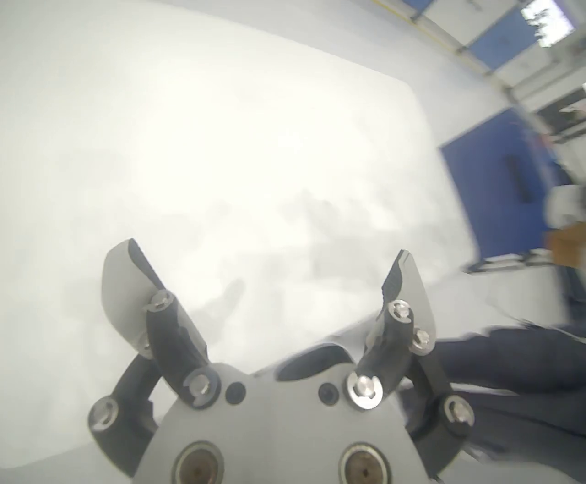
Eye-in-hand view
The depth at the point at <282, 236> is 33.3 centimetres.
From where the picture was taken, the point at <292, 338> is about 29.9 centimetres away.
Between the point at <50, 177> and the point at <185, 208>, the distance is 14.2 centimetres.
Comparing how far the point at <268, 241> and the point at <185, 208> are from the camera, the farther is the point at <268, 241>.
Of the pair the point at <50, 177> and the point at <217, 443>, the one farther out is the point at <50, 177>.
